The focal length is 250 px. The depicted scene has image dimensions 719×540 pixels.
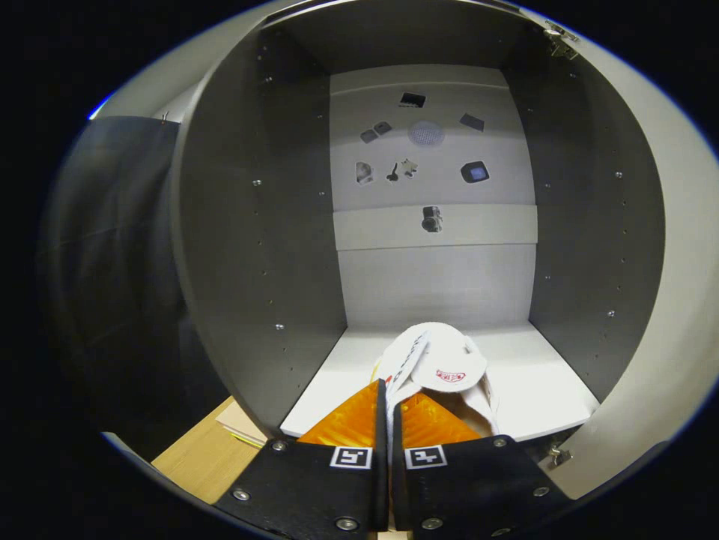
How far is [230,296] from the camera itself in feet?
0.596

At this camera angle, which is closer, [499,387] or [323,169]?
[499,387]

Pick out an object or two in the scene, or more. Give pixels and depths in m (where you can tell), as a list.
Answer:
- shoe cabinet (256, 225): 0.220 m
- white shoe (440, 367)
- wooden floor (204, 458)
- horizontal rail (488, 225): 0.360 m
- white bottom shelf (541, 376): 0.217 m
- flat pale sheet (241, 424): 0.383 m

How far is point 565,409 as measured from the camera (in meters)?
0.147

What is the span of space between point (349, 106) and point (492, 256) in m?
0.426

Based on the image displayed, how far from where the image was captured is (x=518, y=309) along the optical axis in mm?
373

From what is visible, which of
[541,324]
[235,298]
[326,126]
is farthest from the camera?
[326,126]

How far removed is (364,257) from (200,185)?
31.2 cm

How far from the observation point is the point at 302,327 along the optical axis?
0.981 feet

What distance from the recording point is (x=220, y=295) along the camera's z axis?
0.171 metres

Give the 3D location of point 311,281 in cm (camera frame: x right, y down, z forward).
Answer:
(-6.6, 1.8, 33.6)

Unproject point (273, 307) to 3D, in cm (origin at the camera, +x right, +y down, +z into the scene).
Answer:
(-9.0, 4.3, 24.2)

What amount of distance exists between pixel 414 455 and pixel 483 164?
1.463ft

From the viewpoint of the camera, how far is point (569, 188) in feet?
0.701

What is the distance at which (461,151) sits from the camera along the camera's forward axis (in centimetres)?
35.3

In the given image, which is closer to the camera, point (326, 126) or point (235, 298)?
point (235, 298)

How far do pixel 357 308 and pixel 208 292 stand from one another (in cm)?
31.9

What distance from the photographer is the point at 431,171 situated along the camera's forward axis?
0.374 meters
